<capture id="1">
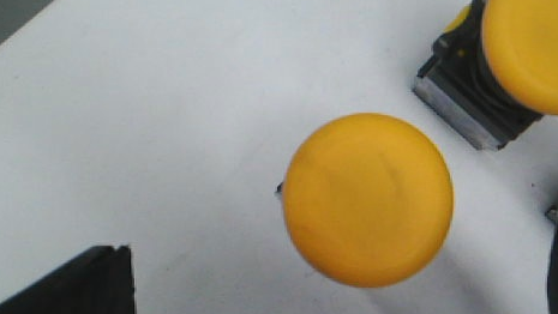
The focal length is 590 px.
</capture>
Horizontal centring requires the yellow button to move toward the left.
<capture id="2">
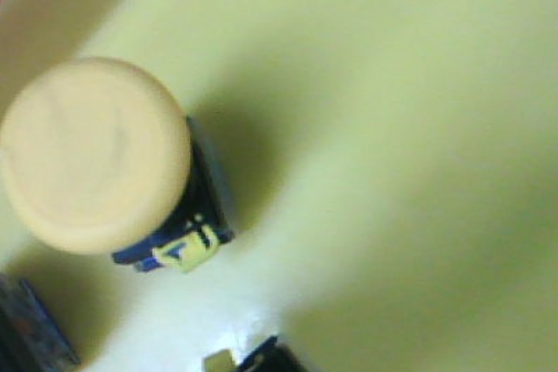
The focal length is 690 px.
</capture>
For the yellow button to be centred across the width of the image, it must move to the right.
